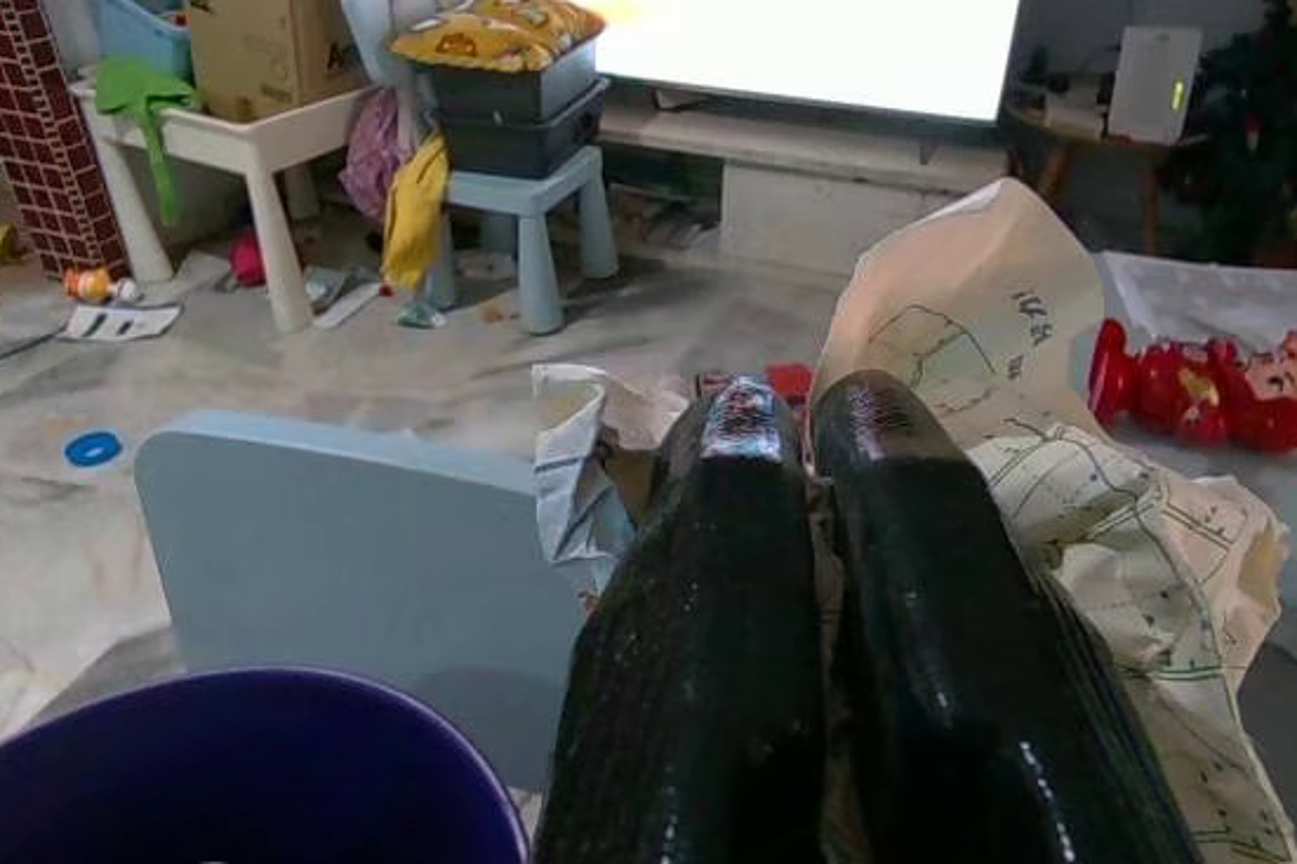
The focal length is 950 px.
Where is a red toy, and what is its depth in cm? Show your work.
Pixel: (1213, 394)
Edges: (1210, 442), (1217, 339)
Size in pixels = sqrt((1217 - 1210)^2 + (442 - 339)^2) = 103 px
Actual size ≈ 8.9 cm
Depth = focal length * actual size / size in pixels = 950 * 8.9 / 103 = 82.1 cm
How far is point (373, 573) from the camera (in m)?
0.498
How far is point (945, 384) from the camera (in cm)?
12.0
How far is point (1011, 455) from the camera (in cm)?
8.8
